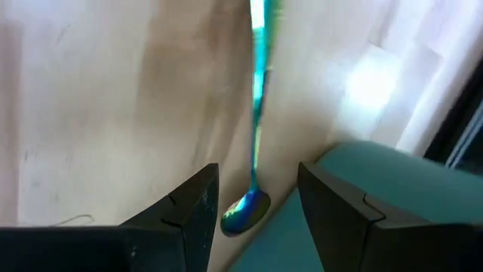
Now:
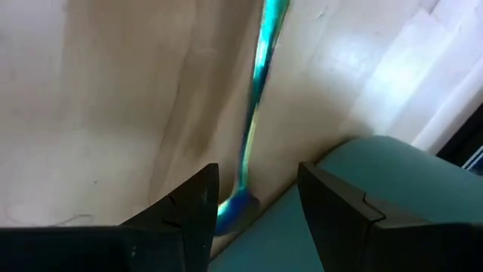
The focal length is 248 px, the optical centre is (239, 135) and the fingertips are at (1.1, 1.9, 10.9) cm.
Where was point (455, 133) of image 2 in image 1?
[435, 135]
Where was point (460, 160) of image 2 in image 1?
[444, 158]
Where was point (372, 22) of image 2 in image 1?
[335, 57]
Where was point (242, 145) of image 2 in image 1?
[251, 151]
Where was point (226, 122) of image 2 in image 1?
[238, 136]
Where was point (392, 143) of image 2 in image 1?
[377, 146]
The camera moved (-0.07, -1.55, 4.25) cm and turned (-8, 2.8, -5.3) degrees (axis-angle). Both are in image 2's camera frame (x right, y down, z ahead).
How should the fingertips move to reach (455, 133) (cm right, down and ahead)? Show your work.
Same point in image 1: (435, 135)
Lens distortion: small
Without the rotation = (435, 135) rotated by (8, -2.8, 5.3) degrees = (418, 118)
Shift in x = 418 - 455 = -37 px
Pixels from centre = 418 - 239 = 179 px
Depth = (focal length · move right - pixels from centre · move ahead) / shift = (248 · (-0.07) - 179 · 4.25) / (-37) = (-17.36 - 760.75) / (-37) = -778.11 / (-37) = 21.0 cm
Right of the camera ≈ 18.6 cm
Down from the camera ≈ -0.2 cm
Offset = (right, down, depth) - fingertips = (18.6, -0.2, 21.0) - (1.1, 1.9, 10.9) = (17.5, -2.1, 10.1) cm
If I closed now, would that point be between the fingertips? no
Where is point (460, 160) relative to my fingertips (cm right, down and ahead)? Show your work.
Same point in image 1: (444, 158)
Lens distortion: small
Without the rotation = (444, 158) rotated by (8, -2.8, 5.3) degrees = (422, 141)
Shift in x = 422 - 460 = -38 px
Pixels from centre = 422 - 239 = 183 px
Depth = (focal length · move right - pixels from centre · move ahead) / shift = (248 · (-0.07) - 183 · 4.25) / (-38) = (-17.36 - 777.75) / (-38) = -795.11 / (-38) = 20.9 cm
Right of the camera ≈ 19.0 cm
Down from the camera ≈ 2.1 cm
Offset = (right, down, depth) - fingertips = (19.0, 2.1, 20.9) - (1.1, 1.9, 10.9) = (17.9, 0.2, 10.0) cm
If I closed now, would that point be between the fingertips? no
